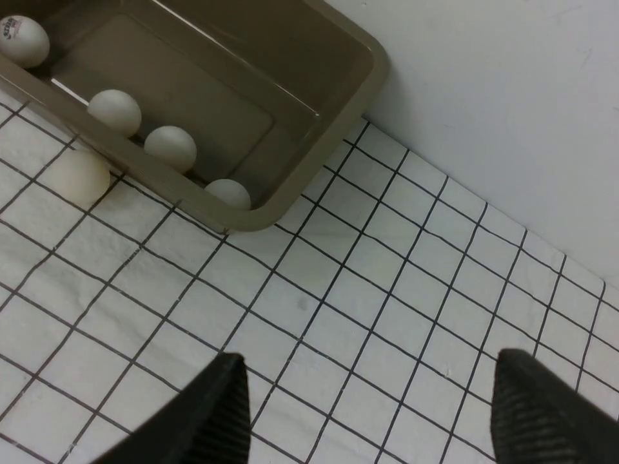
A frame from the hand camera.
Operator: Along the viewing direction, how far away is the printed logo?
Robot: 18.9 inches
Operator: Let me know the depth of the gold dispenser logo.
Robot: The camera can't see the gold dispenser logo from here.
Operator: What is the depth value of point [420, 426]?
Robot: 18.6 inches
